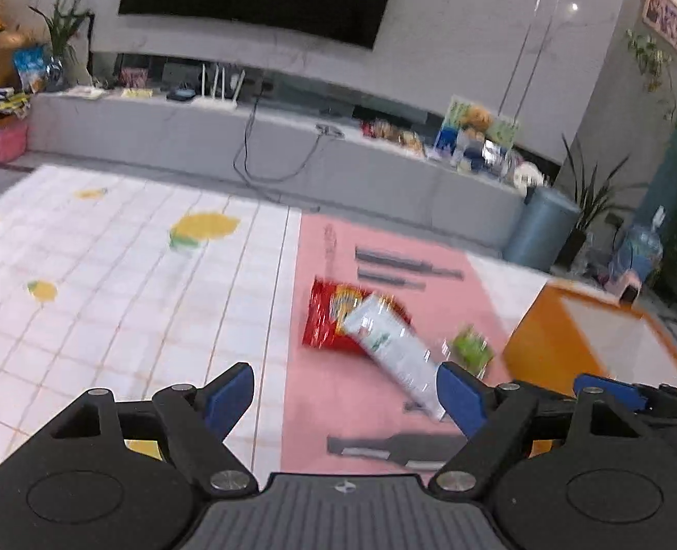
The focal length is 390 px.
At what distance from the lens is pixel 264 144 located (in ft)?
4.807

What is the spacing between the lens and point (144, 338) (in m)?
0.319

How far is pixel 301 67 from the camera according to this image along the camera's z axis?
1.519 metres

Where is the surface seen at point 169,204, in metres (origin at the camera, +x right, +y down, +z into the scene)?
(-0.247, -0.103, 0.519)

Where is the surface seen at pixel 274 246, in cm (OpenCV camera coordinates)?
(-8.4, -3.7, 50.3)

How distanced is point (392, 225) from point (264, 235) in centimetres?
118.5

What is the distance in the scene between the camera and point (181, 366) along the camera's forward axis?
0.310 meters

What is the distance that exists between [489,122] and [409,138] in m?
0.400

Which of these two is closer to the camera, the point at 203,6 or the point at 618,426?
the point at 618,426

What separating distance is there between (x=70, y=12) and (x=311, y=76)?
1.291m

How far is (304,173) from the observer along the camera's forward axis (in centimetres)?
154.3

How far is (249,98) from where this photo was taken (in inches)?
61.04

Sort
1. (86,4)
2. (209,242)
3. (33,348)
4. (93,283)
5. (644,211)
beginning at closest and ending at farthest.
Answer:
(33,348)
(93,283)
(209,242)
(86,4)
(644,211)

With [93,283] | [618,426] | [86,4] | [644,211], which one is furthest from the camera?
[644,211]

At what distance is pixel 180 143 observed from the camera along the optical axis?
1437 mm

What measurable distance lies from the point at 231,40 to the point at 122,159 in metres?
0.708

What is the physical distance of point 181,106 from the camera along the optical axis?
1.355m

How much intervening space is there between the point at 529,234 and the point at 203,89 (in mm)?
1580

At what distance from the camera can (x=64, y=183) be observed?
1.624 ft

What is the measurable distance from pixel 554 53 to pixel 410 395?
6.164ft

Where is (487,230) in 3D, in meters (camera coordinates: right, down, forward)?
(0.691, -0.209, 1.689)

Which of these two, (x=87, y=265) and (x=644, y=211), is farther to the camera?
(x=644, y=211)

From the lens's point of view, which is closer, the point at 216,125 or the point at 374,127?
the point at 216,125
